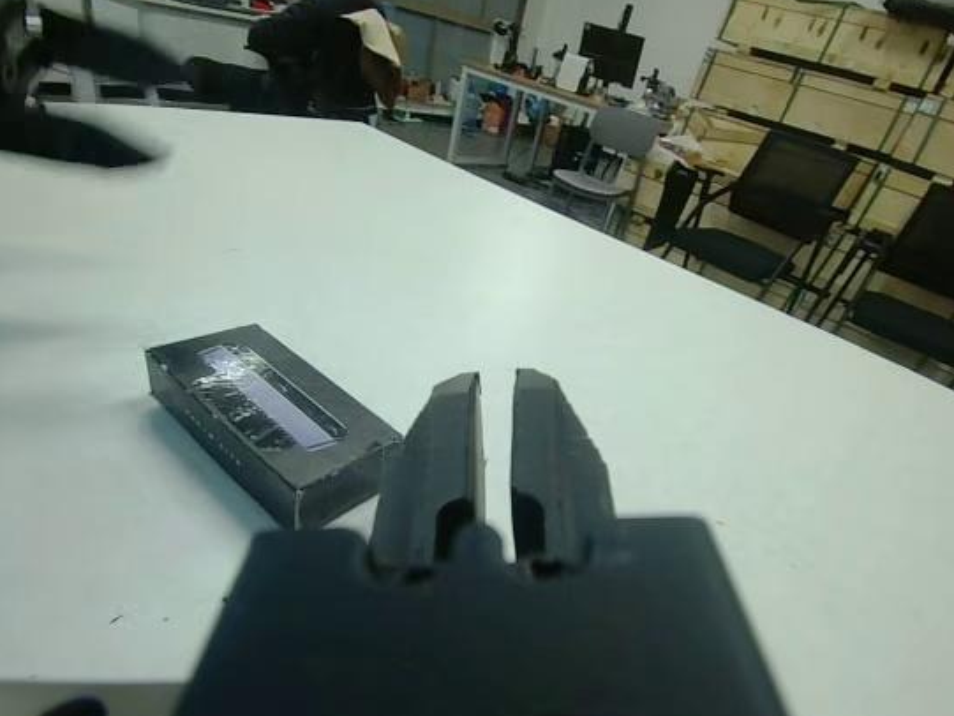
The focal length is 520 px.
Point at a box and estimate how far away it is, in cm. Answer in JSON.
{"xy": [286, 432], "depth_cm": 22.1}
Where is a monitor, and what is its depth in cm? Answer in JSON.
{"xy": [614, 50], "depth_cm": 337.2}
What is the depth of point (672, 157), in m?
2.350
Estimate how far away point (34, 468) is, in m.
0.204
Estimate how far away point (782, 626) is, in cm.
22.5
